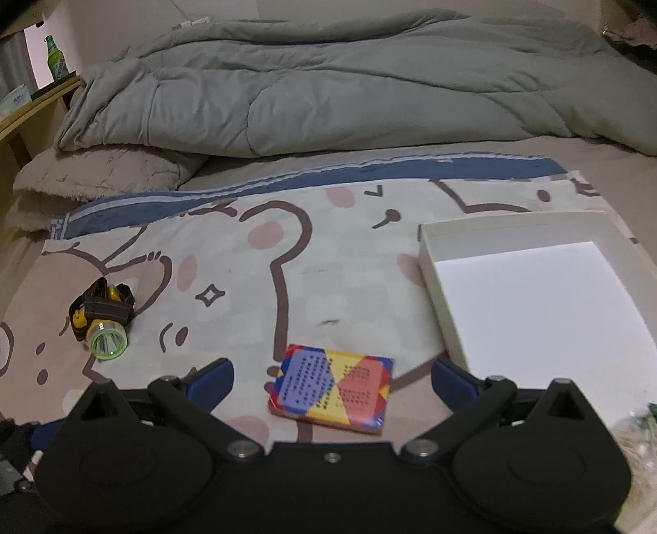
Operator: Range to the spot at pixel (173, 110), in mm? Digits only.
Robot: 420
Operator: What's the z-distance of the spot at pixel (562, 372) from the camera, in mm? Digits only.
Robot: 210
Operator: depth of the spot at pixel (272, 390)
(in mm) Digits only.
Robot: 228
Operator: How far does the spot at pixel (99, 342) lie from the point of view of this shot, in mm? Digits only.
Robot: 264
